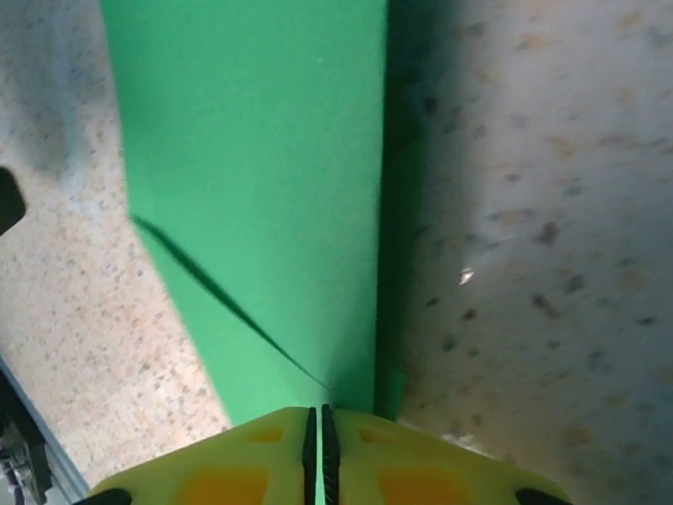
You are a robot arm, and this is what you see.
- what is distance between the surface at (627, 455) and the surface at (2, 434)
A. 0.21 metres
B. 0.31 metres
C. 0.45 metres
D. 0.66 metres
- C
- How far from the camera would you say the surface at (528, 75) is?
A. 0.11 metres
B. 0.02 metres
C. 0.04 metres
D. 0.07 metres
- D
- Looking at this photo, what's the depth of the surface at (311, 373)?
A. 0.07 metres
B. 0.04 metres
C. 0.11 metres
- C
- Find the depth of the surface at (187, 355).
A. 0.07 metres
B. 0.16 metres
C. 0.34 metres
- B
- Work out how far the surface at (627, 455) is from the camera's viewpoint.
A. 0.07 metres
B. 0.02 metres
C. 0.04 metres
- A
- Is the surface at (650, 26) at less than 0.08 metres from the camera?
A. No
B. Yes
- B
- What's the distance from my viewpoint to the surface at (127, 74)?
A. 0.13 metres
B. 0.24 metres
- A
